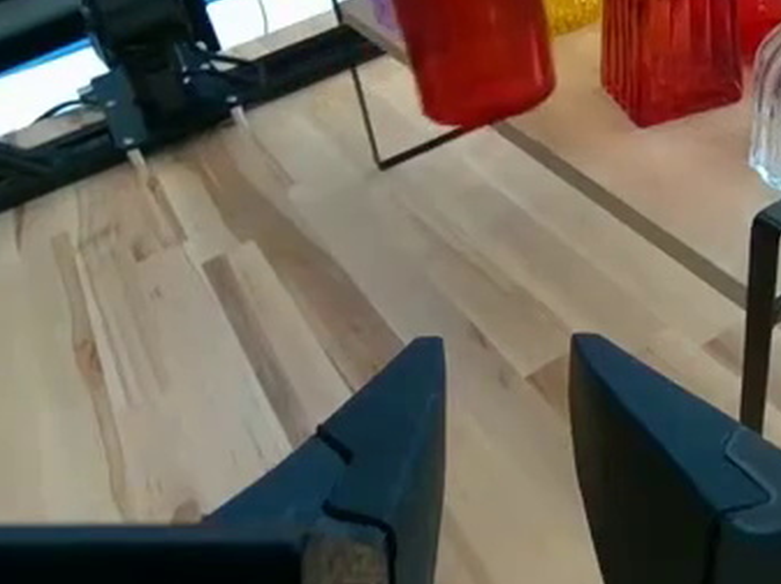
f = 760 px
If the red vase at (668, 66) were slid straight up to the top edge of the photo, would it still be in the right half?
yes
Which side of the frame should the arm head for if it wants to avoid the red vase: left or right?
left
